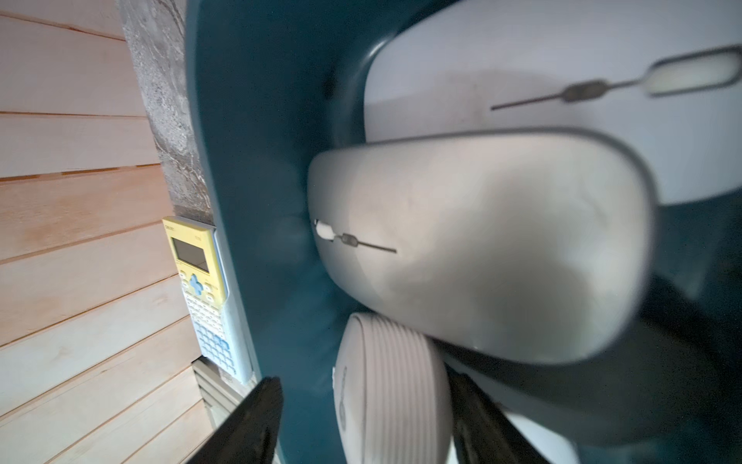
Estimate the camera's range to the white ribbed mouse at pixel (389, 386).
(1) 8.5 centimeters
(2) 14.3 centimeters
1
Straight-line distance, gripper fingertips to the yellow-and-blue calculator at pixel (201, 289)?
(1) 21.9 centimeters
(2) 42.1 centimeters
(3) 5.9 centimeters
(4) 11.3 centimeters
1
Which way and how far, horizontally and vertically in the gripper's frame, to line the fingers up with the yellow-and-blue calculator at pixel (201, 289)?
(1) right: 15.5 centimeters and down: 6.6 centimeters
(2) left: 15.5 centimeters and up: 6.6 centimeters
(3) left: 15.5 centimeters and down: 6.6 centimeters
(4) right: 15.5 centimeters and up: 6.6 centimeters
3
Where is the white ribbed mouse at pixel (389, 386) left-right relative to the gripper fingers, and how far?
Right: 0.8 centimeters.
